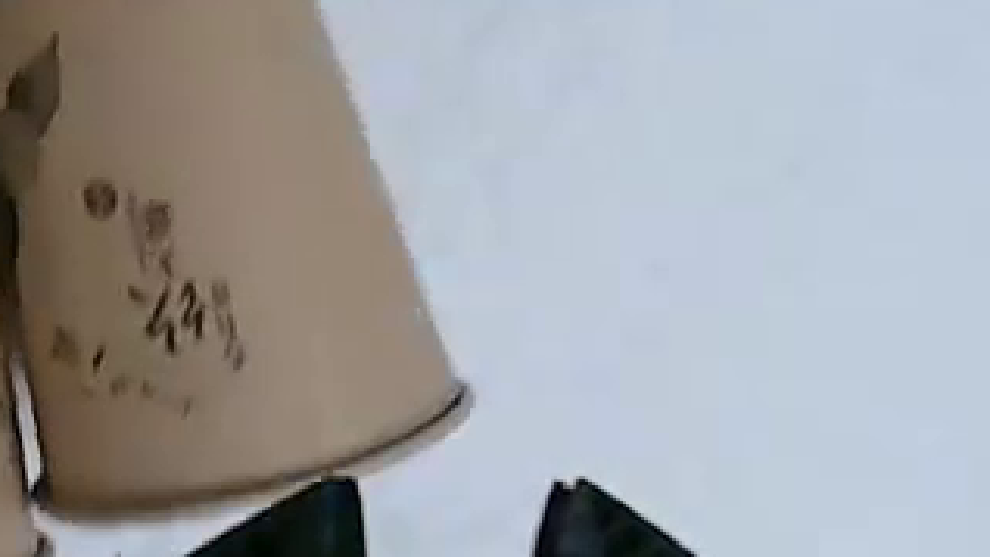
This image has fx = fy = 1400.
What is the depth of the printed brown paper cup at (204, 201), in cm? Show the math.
True size ≈ 5.8 cm
Endpoints: (18, 238), (378, 168)
Size in the image = √((378 − 18)² + (238 − 168)²) = 367 px
Distance from the camera = focal length × true size ÷ size in the image = 1400 × 5.8 ÷ 367 = 22.1 cm
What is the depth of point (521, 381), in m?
0.291
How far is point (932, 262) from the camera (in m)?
0.313
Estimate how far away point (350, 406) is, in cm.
21.6
